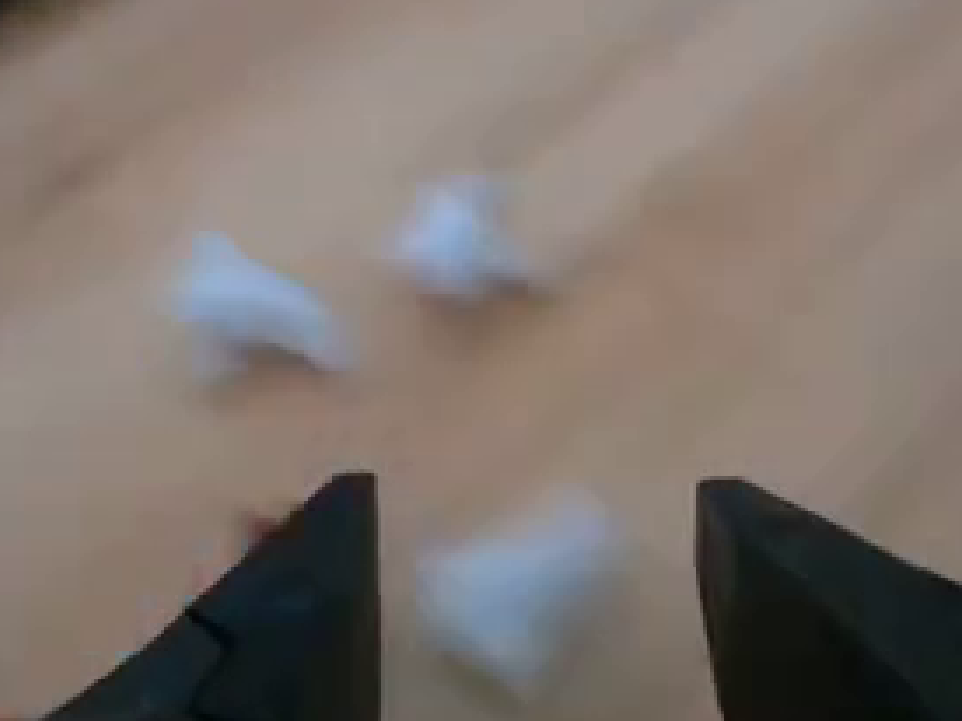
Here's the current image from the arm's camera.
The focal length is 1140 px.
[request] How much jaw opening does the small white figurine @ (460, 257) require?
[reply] Around 1.9 centimeters.
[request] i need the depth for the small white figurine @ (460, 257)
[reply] Around 19.5 centimeters.
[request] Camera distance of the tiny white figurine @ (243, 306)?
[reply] Around 19.3 centimeters.
